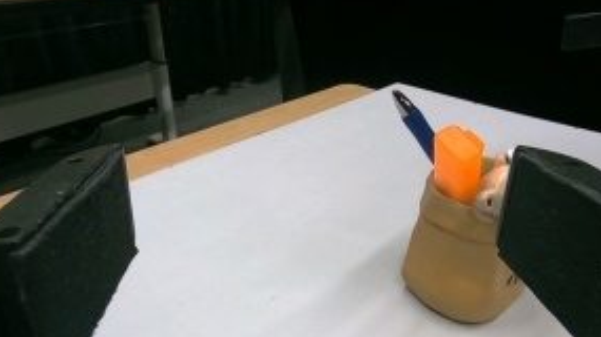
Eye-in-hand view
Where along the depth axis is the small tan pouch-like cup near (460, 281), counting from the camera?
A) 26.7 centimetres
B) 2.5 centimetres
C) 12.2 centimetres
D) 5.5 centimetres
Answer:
A) 26.7 centimetres
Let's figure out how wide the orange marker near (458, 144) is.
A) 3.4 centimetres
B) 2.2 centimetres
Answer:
B) 2.2 centimetres
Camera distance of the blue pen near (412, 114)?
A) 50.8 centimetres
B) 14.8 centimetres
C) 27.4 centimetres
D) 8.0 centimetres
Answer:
C) 27.4 centimetres
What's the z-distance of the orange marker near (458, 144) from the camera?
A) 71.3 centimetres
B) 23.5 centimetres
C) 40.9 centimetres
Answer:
B) 23.5 centimetres
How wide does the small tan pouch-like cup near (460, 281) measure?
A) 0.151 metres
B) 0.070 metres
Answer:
B) 0.070 metres
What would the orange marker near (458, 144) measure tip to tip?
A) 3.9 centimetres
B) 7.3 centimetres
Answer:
A) 3.9 centimetres
